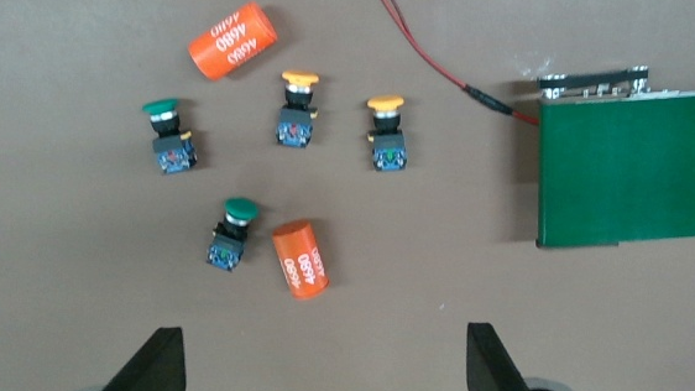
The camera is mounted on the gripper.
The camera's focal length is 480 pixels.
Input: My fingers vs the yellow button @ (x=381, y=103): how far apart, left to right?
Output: right: 1.3 inches
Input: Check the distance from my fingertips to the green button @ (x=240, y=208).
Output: roughly 15.5 inches
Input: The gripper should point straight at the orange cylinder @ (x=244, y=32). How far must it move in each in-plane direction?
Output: left: 4.1 inches; up: 6.1 inches
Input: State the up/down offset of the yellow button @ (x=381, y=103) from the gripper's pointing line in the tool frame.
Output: up: 3.4 inches
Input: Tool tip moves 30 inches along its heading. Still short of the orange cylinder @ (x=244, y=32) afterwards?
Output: no
